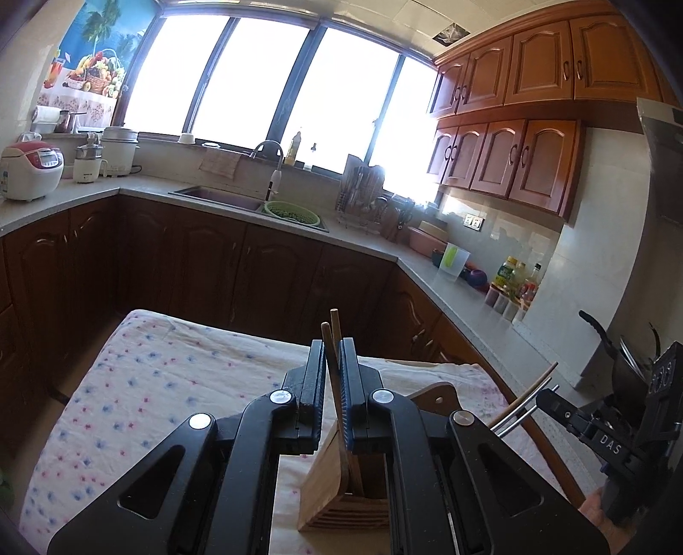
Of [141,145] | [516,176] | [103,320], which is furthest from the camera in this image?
[141,145]

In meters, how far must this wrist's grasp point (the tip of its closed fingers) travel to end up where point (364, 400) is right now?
0.057

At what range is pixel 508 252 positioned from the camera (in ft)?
3.818

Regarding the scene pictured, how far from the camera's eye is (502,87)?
2.574 feet

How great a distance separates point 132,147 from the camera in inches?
44.34

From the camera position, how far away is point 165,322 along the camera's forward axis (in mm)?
385

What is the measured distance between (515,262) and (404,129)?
49.77 inches

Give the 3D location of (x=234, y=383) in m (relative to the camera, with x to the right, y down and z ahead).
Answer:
(-0.134, 0.148, 0.340)

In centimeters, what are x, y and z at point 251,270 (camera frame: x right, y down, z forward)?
(-36.0, -4.8, 119.3)

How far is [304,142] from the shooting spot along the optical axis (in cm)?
157.6

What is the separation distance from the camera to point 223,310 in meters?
1.257

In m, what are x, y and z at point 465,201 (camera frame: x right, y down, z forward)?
(0.968, -0.555, 1.628)

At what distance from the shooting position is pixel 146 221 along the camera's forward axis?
1013mm

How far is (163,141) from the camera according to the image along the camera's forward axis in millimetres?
1344

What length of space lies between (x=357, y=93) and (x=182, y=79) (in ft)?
4.323

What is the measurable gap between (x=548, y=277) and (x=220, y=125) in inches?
81.74

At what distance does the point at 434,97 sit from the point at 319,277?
4.939 feet

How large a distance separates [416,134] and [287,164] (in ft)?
3.342

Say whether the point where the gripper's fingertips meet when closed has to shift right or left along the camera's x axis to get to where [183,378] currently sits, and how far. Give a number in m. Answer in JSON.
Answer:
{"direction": "left", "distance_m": 0.201}

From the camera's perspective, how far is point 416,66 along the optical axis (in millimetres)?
1471

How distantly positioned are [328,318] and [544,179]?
1.212 metres

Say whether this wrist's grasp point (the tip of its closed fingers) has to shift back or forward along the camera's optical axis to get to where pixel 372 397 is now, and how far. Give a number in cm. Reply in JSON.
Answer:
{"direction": "back", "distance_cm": 5.5}

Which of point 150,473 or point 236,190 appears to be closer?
point 150,473

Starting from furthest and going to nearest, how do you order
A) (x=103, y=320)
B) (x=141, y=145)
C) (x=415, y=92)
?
(x=415, y=92) > (x=141, y=145) > (x=103, y=320)

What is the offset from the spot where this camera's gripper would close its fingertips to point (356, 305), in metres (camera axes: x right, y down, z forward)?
(0.143, 0.091, 1.203)

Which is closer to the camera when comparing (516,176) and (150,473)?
(150,473)

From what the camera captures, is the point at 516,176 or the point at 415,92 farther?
the point at 415,92
